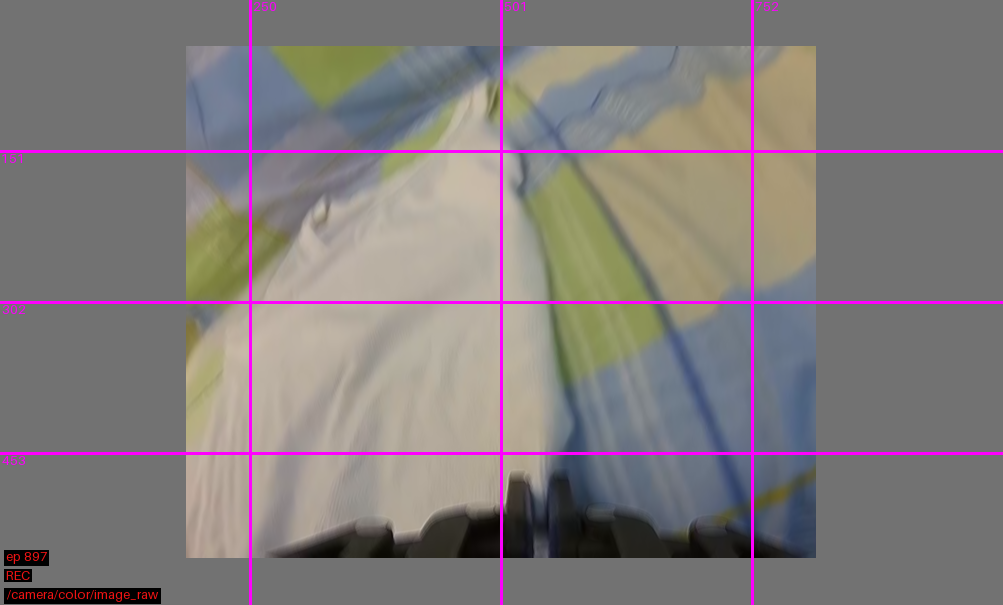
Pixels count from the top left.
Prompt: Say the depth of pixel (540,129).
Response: roughly 354 mm

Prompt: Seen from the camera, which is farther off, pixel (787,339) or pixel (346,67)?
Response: pixel (346,67)

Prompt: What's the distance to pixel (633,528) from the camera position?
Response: roughly 87 mm

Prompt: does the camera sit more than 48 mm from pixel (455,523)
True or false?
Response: true

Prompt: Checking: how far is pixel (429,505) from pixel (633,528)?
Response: roughly 106 mm

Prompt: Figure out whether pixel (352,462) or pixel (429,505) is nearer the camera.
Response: pixel (429,505)

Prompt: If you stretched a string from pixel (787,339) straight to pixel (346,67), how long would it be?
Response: roughly 538 mm

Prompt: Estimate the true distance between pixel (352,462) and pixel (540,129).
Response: roughly 257 mm

